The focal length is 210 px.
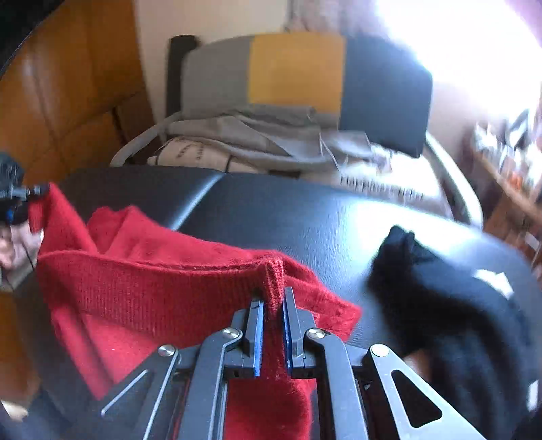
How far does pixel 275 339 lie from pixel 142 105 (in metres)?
1.585

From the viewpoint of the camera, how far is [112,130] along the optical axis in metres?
0.874

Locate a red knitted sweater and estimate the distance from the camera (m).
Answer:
(142,284), 0.138 m

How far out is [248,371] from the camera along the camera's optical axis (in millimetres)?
61

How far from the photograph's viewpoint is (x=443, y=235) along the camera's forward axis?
0.281 metres

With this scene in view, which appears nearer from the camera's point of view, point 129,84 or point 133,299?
point 133,299

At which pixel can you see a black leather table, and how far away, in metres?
(305, 217), 0.318 metres

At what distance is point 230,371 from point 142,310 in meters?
0.123

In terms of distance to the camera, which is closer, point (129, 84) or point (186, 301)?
point (186, 301)

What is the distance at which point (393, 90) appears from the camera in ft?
1.787

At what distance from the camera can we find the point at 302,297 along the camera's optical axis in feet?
0.676

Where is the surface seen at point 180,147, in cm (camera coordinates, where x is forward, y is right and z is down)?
(68.2, -33.9, -33.2)

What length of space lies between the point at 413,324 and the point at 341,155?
0.505m

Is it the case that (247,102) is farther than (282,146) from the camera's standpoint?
Yes

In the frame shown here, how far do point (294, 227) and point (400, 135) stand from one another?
0.693m

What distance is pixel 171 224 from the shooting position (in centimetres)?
32.2

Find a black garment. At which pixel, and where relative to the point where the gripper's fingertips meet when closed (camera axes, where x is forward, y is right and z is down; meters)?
[440,281], offset (0.046, 0.193, 0.015)

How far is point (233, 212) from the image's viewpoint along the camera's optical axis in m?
0.331

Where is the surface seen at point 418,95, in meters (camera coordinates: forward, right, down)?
(0.520, 0.575, -0.547)

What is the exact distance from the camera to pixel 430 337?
0.159 m
